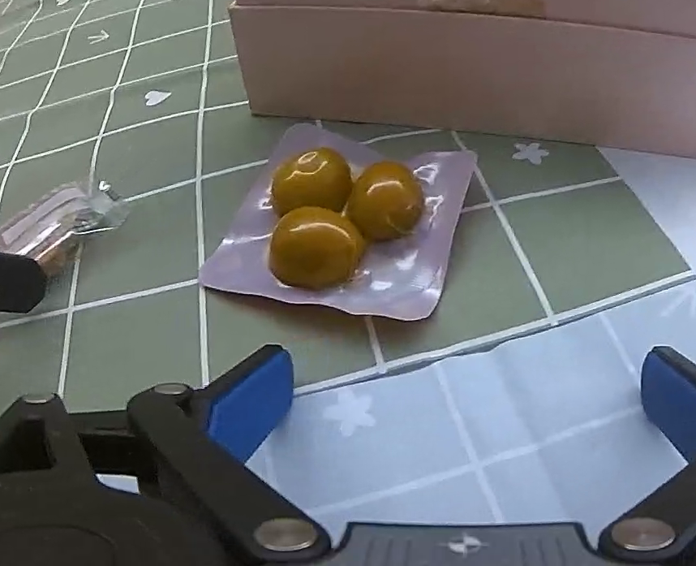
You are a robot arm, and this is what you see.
Question: Depth to the spot at pixel (x=296, y=320), please. [meters] Digits only.
Answer: 0.177

Question: Please determine whether the spot at pixel (x=103, y=59) is closer to the camera than the spot at pixel (x=290, y=215). (yes/no)
Answer: no

Question: What's the range from the camera to the spot at pixel (x=272, y=73) (meters)? Digits only.
Answer: 0.228

